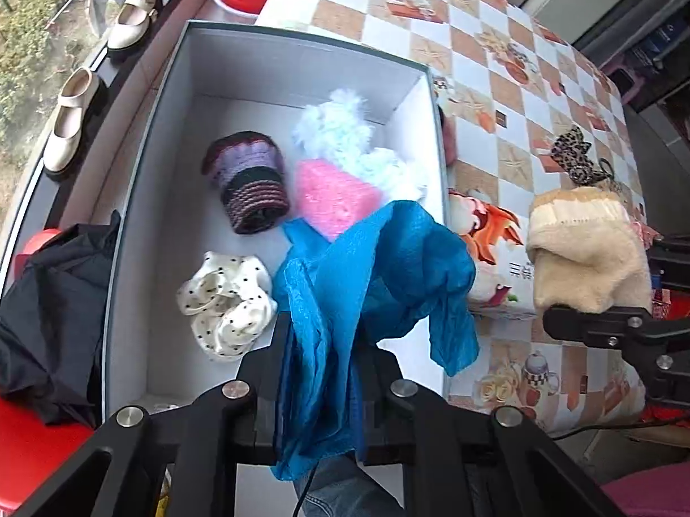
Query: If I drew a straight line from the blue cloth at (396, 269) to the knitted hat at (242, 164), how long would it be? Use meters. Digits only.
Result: 0.171
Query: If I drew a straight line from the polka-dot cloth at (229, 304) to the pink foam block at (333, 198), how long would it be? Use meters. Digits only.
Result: 0.102
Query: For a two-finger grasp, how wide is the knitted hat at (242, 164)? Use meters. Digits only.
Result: 0.055
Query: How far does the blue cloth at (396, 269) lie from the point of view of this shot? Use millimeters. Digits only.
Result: 118
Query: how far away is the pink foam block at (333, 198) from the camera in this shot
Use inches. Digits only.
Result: 9.1
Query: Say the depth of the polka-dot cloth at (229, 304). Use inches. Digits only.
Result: 9.1
